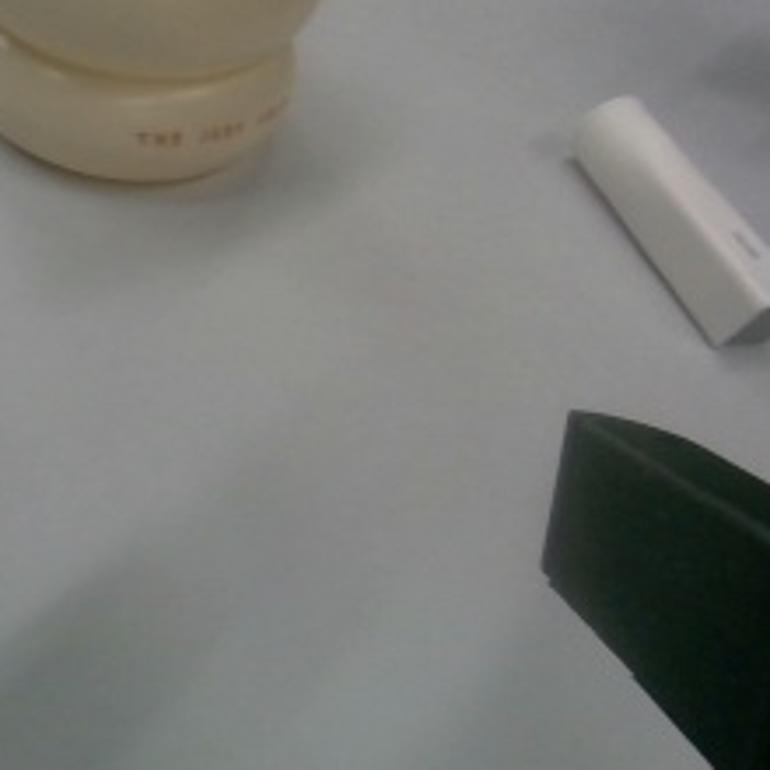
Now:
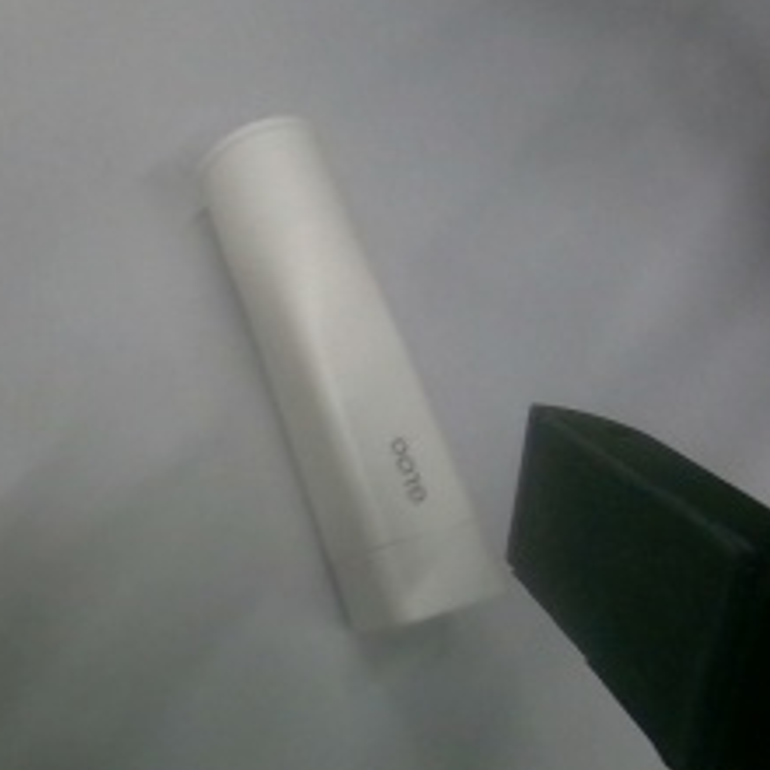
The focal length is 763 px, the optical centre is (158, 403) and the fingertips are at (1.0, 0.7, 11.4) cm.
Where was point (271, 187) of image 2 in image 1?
[628, 126]
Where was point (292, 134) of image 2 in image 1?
[633, 103]
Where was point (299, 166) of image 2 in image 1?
[640, 116]
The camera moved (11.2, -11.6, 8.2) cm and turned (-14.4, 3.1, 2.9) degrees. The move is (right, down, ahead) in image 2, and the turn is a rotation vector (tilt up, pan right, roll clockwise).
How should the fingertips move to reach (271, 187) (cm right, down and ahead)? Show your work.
In image 1: (628, 126)
Lens distortion: small
Corrected for the turn = (628, 126) rotated by (14.4, -3.1, -2.9) degrees = (612, -131)
Shift in x = 612 - 271 = 341 px
Pixels from centre = 612 - 158 = 454 px
Depth = (focal length · move right - pixels from centre · move ahead) / shift = (763 · 11.2 - 454 · 8.2) / 341 = (8545.6 - 3722.8) / 341 = 4822.8 / 341 = 14.1 cm
Right of the camera = (x - centre x) · depth / focal length = (271 - 158) · 14.1 / 763 = 2.1 cm
Down from the camera = (y - centre y) · depth / focal length = (187 - 403) · 14.1 / 763 = -4.0 cm
From the fingertips = (right, down, depth) - fingertips = (2.1, -4.0, 14.1) - (1.0, 0.7, 11.4) = (1.1, -4.7, 2.7) cm
Between the fingers? no
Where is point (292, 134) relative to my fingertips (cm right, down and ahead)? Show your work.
In image 1: (633, 103)
Lens distortion: small
Corrected for the turn = (633, 103) rotated by (14.4, -3.1, -2.9) degrees = (620, -160)
Shift in x = 620 - 292 = 328 px
Pixels from centre = 620 - 158 = 462 px
Depth = (focal length · move right - pixels from centre · move ahead) / shift = (763 · 11.2 - 462 · 8.2) / 328 = (8545.6 - 3788.4) / 328 = 4757.2 / 328 = 14.5 cm
Right of the camera = (x - centre x) · depth / focal length = (292 - 158) · 14.5 / 763 = 2.5 cm
Down from the camera = (y - centre y) · depth / focal length = (134 - 403) · 14.5 / 763 = -5.1 cm
From the fingertips = (right, down, depth) - fingertips = (2.5, -5.1, 14.5) - (1.0, 0.7, 11.4) = (1.5, -5.8, 3.1) cm
Between the fingers? no
